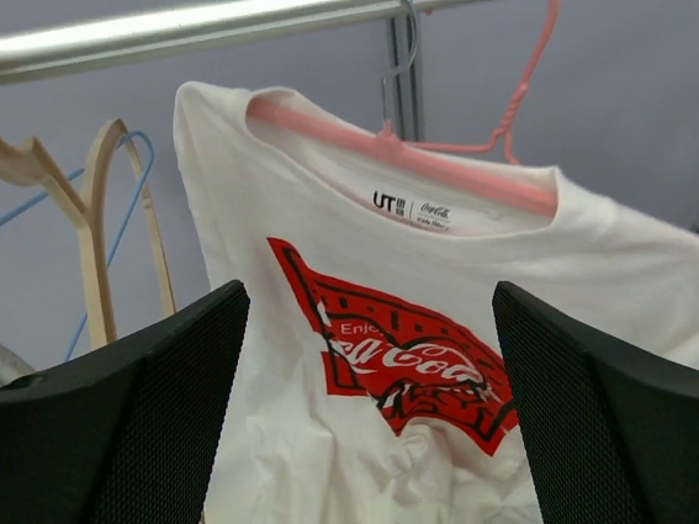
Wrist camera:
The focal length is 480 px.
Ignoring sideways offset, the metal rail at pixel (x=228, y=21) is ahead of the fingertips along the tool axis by 0.096 m.
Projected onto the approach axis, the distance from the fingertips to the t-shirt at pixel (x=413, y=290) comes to 0.102 m.
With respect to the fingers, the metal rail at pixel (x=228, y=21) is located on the left.
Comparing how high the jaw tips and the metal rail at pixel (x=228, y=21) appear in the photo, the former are lower.
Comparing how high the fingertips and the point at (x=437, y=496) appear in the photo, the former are higher.
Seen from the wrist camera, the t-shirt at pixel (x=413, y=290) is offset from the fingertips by 0.026 m right.
